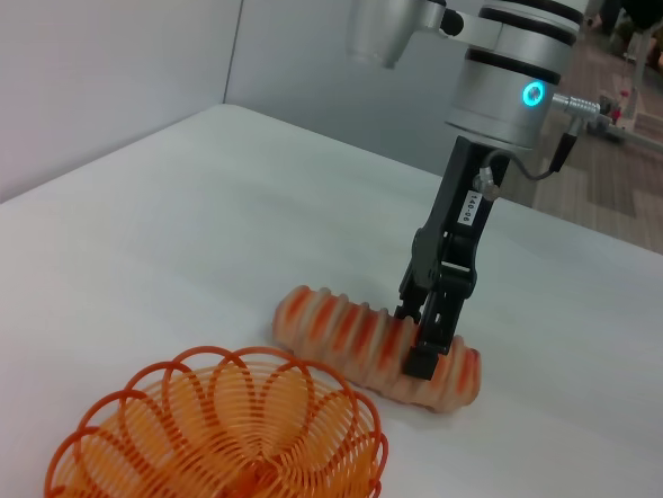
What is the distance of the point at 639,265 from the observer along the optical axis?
2.410 feet

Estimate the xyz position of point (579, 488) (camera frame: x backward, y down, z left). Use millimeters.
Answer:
(-416, 144, -148)

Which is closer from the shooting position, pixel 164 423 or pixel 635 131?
pixel 164 423

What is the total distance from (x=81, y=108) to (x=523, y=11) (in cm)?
39.4

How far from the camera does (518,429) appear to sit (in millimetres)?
450

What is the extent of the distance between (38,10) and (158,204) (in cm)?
17.7

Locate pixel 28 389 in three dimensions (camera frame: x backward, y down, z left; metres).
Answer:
(-0.377, 0.077, 0.167)

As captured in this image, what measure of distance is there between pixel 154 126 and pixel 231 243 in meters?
0.225

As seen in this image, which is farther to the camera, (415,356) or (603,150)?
(603,150)

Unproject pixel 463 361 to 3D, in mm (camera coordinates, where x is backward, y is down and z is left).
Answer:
(-445, 73, -85)

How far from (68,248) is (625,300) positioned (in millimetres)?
494

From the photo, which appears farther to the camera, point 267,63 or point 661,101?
point 661,101

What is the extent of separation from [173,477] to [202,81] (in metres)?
0.548

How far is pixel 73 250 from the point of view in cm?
50.4

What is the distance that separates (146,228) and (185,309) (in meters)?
0.111

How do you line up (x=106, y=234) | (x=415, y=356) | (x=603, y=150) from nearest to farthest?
(x=415, y=356) < (x=106, y=234) < (x=603, y=150)

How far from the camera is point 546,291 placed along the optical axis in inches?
24.86

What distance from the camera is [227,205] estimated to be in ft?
2.058

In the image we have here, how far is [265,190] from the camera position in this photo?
673 millimetres

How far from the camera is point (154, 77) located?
26.92 inches

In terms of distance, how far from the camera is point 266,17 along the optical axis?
827 mm

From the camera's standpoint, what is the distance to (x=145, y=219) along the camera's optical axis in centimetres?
56.9

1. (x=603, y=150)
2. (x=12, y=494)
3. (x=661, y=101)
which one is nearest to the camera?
(x=12, y=494)
